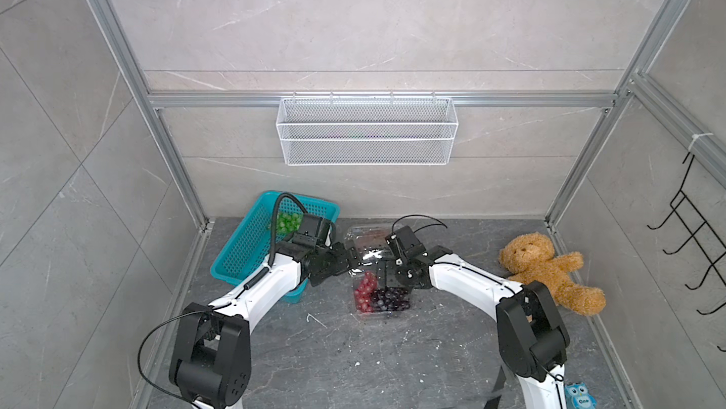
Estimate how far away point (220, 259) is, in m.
1.005
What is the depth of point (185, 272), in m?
1.158
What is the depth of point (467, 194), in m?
1.192
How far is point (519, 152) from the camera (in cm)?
107.5
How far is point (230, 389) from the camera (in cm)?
49.0
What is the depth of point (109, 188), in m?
0.819
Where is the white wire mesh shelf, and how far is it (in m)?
(313, 136), 0.955 m
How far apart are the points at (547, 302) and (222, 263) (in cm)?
79.7
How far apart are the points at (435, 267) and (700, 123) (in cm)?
61.1
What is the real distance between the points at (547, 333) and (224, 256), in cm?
80.3
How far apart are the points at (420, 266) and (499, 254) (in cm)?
49.0
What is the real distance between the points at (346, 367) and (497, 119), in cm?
76.1
